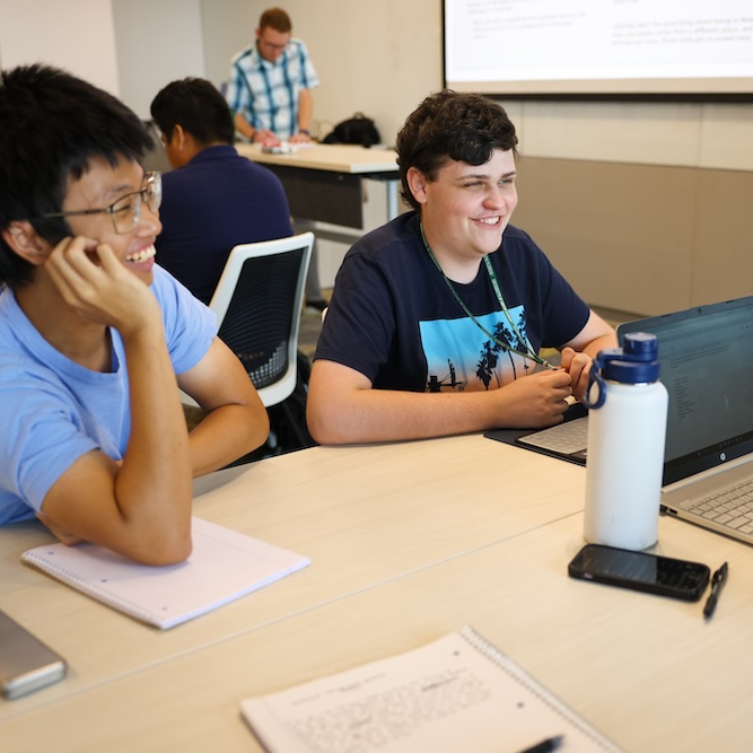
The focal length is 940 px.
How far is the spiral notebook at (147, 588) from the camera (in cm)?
109.5
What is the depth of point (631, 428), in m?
1.097
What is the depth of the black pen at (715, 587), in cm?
104.8
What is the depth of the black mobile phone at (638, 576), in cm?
107.3
